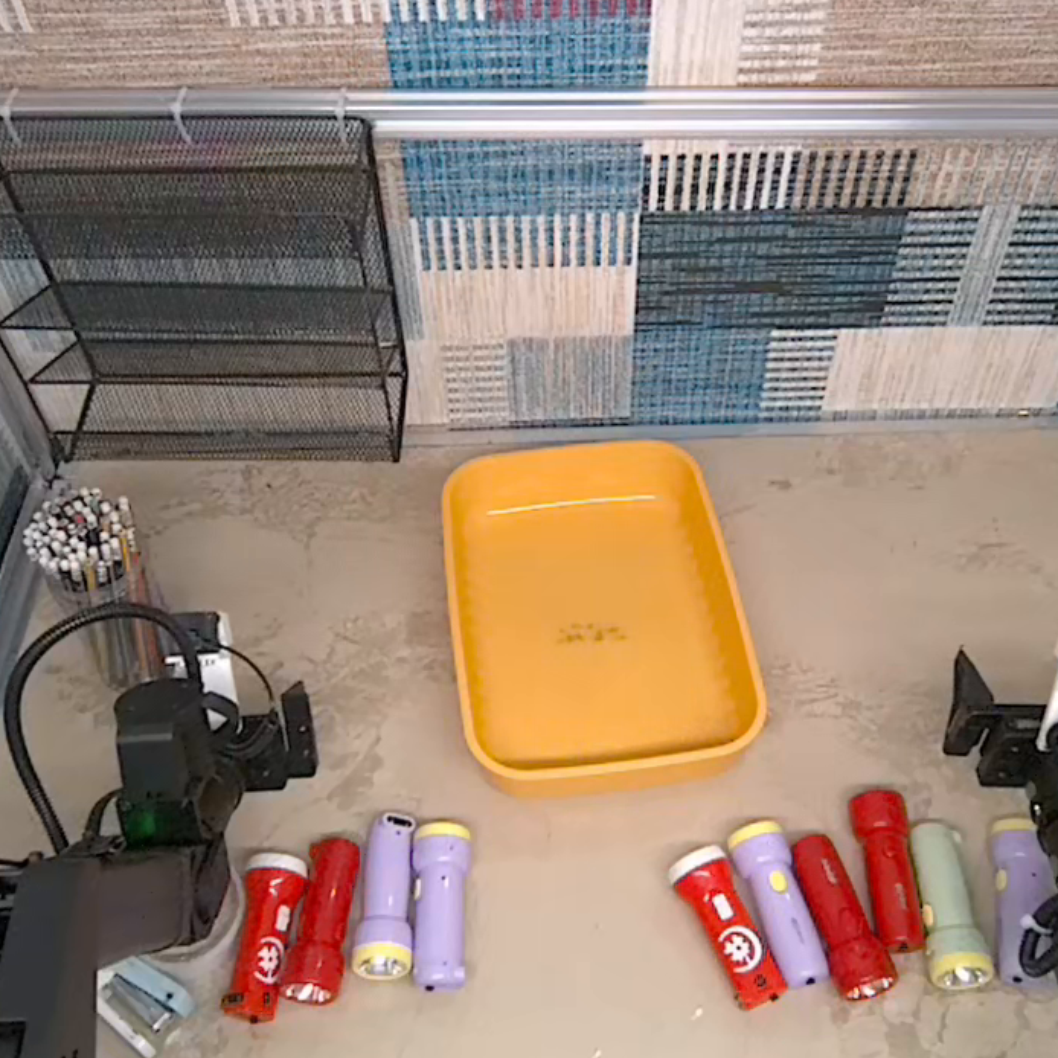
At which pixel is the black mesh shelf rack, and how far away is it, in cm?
(171, 290), 111.7 cm
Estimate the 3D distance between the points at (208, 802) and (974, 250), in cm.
84.6
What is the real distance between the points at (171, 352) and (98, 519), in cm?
31.7
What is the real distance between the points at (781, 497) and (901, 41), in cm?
43.6
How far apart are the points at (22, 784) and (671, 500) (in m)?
0.62
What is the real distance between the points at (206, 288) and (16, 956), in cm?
77.4
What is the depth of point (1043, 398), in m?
1.25
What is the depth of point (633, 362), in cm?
120.5
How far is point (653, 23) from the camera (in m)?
0.92
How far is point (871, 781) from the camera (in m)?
0.98
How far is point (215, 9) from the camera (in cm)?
90.3
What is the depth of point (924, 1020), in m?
0.85
